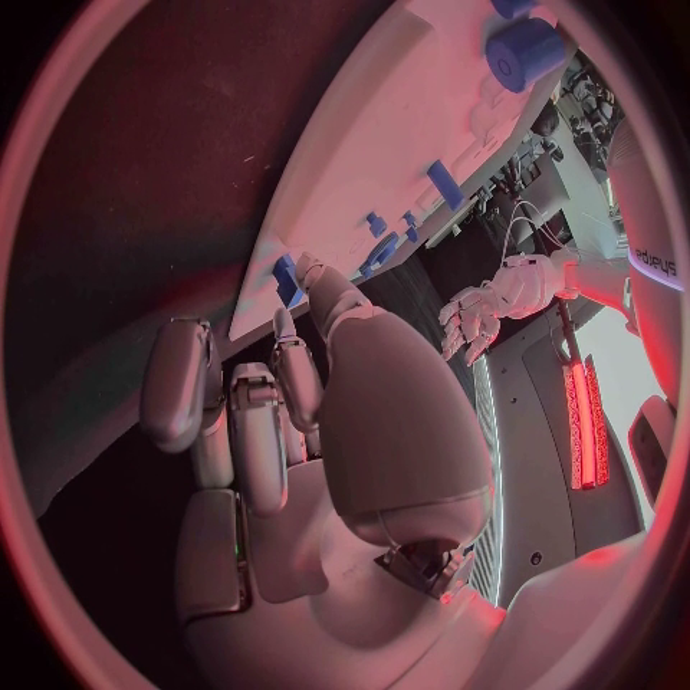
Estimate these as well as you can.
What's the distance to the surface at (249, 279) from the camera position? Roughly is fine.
12 centimeters

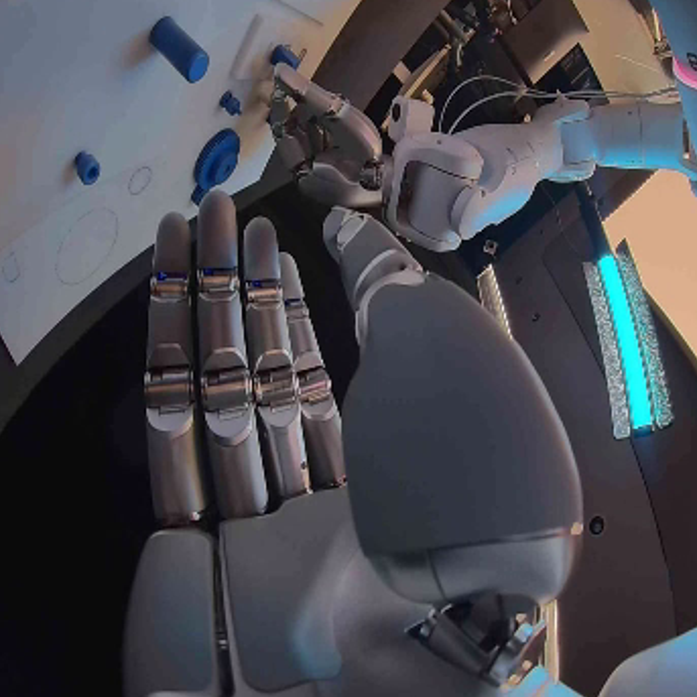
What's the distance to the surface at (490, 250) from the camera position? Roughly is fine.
275 centimeters

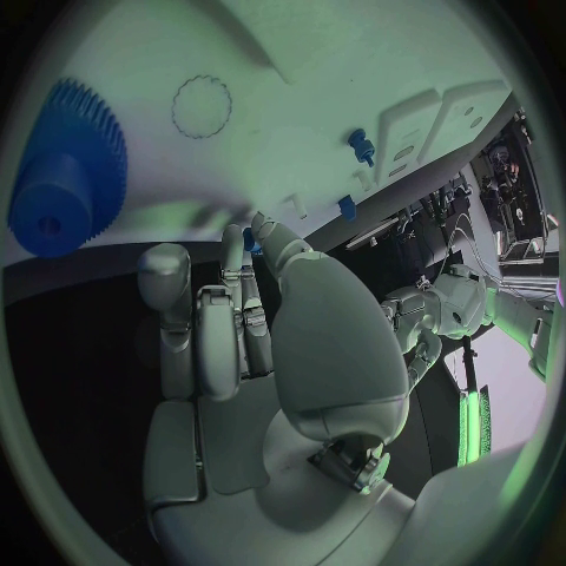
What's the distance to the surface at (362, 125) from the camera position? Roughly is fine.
8 centimeters

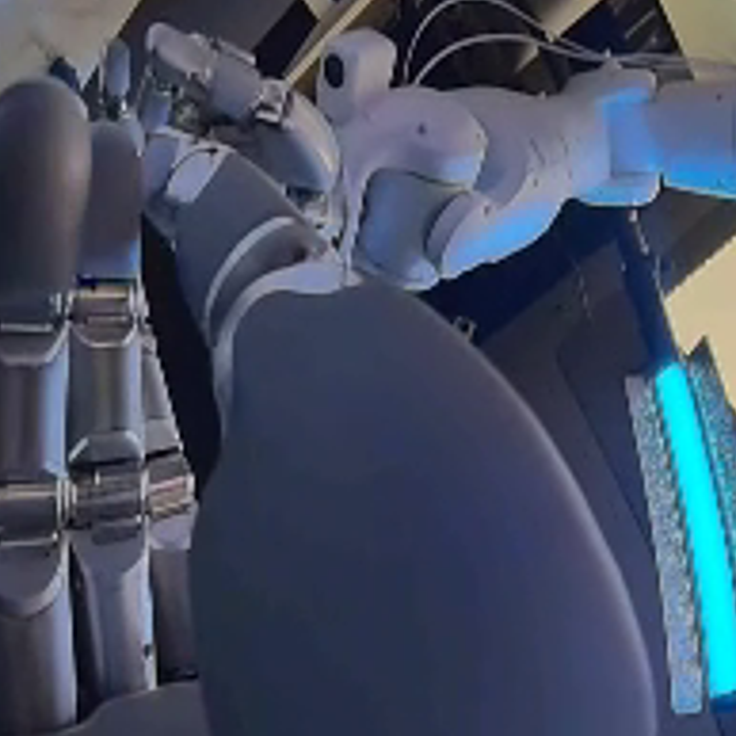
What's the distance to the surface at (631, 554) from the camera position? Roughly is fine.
169 centimeters

